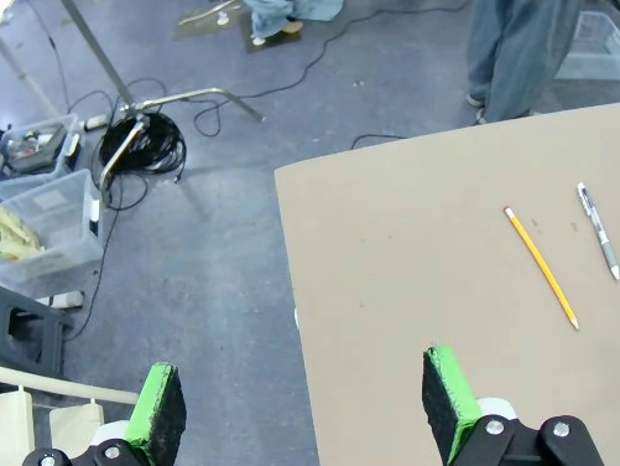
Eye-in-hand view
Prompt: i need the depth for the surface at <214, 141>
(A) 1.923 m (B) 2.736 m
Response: (A)

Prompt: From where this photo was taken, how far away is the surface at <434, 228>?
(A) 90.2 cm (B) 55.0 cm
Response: (B)

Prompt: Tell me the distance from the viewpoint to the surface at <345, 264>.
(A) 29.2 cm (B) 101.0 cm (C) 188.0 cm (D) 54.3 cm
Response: (D)

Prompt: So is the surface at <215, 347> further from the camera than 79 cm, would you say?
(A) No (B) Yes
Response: (B)

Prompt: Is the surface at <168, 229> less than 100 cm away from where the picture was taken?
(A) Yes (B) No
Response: (B)

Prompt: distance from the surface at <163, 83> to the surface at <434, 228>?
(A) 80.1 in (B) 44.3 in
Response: (A)

